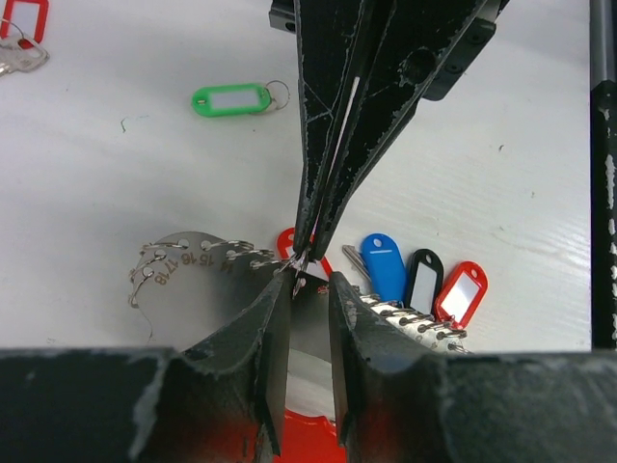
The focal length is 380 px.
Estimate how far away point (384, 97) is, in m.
0.104
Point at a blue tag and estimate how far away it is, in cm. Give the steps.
Location: (380, 251)
Endpoints: (373, 233), (397, 300)
Size in pixels = √((397 - 373)² + (300 - 233)²) = 71 px
Physical size ≈ 4.0 cm
Depth = focal length · physical size / size in pixels = 380 · 4.0 / 71 = 21.4 cm
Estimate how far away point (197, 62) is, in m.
0.245
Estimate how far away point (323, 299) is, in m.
0.153
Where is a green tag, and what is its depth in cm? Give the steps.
Location: (245, 98)
Endpoints: (192, 103), (269, 96)
Size in pixels = √((269 - 192)² + (103 - 96)²) = 77 px
Physical size ≈ 4.8 cm
Depth = focal length · physical size / size in pixels = 380 · 4.8 / 77 = 23.7 cm
